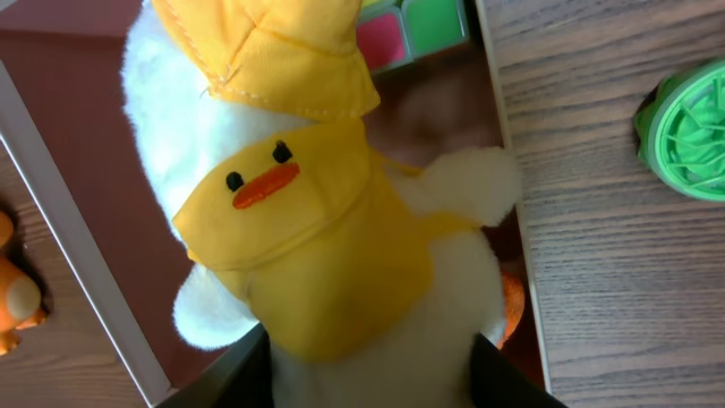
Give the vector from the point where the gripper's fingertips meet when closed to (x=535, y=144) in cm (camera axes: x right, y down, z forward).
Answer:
(8.3, -6.2, 7.7)

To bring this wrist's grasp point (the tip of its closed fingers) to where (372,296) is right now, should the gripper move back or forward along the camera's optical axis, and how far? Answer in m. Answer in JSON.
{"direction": "back", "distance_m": 0.024}

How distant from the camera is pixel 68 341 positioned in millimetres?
376

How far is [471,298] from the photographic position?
7.9 cm

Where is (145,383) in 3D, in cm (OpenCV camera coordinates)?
(-10.9, 9.3, 18.6)

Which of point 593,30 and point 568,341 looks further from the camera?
point 568,341

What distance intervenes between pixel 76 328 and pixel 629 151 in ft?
1.550

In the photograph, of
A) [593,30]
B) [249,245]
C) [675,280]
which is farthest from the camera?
[675,280]

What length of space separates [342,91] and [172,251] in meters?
0.178

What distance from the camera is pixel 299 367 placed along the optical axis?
0.235 feet

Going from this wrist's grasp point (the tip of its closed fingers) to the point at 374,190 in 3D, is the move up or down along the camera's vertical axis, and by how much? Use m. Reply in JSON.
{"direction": "up", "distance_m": 0.037}

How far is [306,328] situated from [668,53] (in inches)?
6.87

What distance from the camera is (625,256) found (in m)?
0.176

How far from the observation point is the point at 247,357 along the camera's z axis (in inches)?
2.74

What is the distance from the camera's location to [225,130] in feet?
0.232

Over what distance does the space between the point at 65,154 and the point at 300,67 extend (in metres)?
0.158

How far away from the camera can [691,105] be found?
131 mm

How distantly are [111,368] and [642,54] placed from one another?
48.3cm

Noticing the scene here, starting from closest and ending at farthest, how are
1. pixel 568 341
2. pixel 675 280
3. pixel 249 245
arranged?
pixel 249 245, pixel 675 280, pixel 568 341

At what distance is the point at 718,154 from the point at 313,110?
15.1cm

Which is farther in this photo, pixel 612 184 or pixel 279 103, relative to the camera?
pixel 612 184

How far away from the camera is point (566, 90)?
16.0 centimetres

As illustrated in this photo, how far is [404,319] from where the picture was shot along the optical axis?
0.236ft

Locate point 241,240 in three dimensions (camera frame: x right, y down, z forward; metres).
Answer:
(-0.022, 0.007, 0.068)

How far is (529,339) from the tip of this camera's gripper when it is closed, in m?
0.153

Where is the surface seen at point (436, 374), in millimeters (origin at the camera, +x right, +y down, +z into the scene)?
(15, 34, 72)

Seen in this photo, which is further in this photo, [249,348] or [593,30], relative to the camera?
[593,30]
